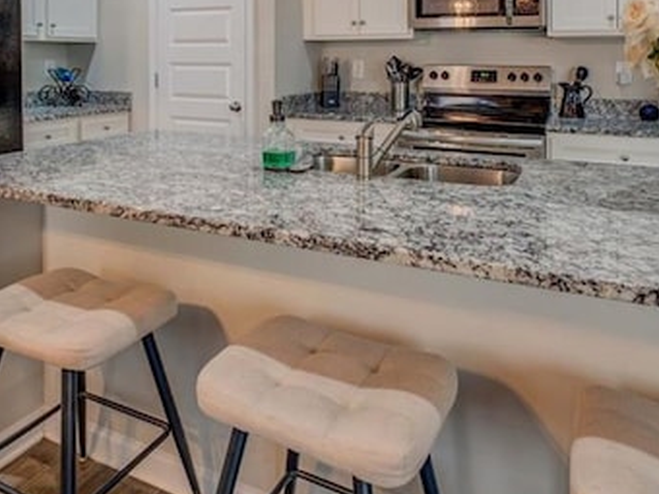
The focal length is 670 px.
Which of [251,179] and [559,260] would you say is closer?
[559,260]

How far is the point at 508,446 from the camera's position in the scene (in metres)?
1.51

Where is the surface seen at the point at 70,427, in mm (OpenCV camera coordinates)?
(-579, 398, 1504)

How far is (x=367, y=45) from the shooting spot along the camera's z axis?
14.5 ft

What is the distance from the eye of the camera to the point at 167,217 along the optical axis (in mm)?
1378

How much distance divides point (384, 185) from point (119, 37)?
349cm

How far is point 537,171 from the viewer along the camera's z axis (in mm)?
1943

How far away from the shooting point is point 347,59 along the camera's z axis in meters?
4.52

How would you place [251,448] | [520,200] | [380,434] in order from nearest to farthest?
[380,434] → [520,200] → [251,448]

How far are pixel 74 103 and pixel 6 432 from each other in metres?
2.98

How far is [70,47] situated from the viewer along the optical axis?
4.66 metres

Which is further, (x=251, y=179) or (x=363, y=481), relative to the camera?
(x=251, y=179)

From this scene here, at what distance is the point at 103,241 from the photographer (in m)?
1.99

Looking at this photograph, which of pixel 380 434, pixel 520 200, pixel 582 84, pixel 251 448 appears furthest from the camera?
pixel 582 84

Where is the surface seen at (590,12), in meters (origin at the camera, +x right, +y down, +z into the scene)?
(1.43, -1.29, 3.66)

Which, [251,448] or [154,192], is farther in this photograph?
[251,448]

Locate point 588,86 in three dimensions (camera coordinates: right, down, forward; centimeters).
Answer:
(152, -96, 396)

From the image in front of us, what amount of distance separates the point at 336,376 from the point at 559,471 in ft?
1.79

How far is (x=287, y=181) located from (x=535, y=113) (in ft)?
8.84

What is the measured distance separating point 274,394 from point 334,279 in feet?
1.53

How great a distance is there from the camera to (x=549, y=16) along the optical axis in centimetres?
375

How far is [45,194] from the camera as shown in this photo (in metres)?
1.53

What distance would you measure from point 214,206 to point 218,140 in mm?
1101
